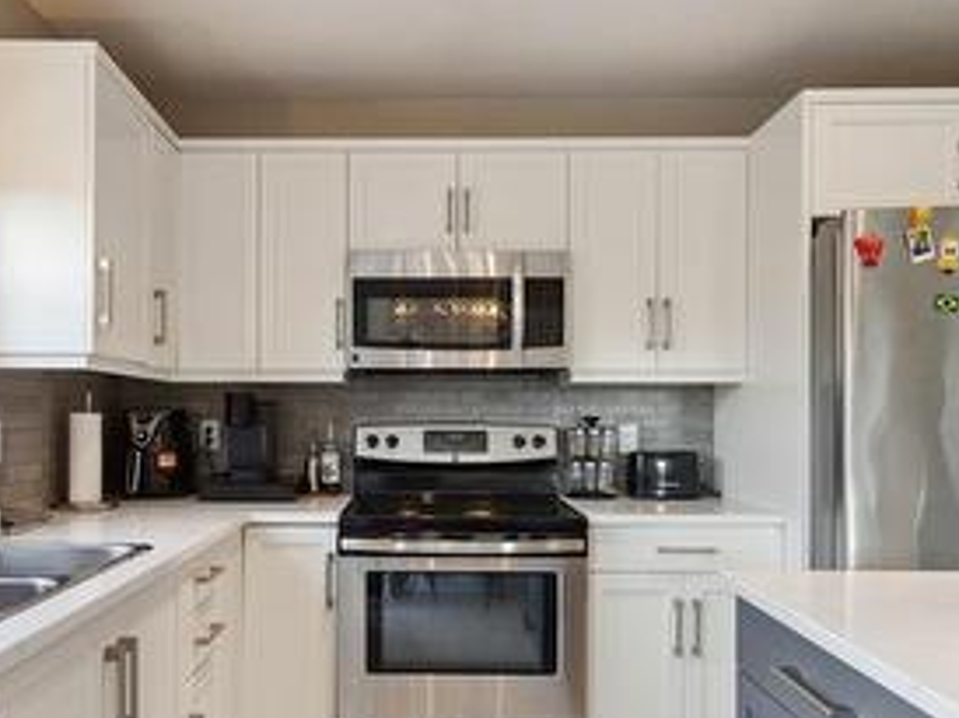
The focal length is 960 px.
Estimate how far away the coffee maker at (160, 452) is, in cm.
338.9
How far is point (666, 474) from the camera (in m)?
3.362
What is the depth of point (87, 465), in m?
3.000
